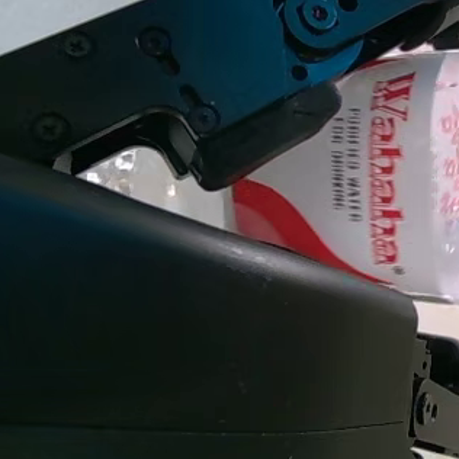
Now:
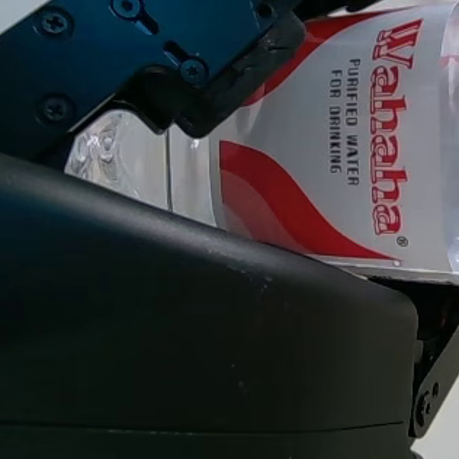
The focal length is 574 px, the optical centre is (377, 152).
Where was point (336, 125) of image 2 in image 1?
moved
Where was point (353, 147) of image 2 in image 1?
moved
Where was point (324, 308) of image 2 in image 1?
on the gripper
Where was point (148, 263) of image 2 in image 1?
on the gripper
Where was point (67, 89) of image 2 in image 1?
on the gripper
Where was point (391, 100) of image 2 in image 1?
moved
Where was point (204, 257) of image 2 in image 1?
on the gripper
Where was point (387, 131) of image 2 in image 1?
moved
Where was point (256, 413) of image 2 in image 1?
on the gripper
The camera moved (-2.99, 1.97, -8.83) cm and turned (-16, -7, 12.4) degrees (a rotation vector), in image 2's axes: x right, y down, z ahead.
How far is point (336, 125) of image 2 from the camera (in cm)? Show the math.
Same point in image 1: it moved, so can't triangulate
Depth by eye: about 9.6 cm
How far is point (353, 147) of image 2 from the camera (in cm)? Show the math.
Same point in image 1: it moved, so can't triangulate
Depth by eye: about 9.4 cm
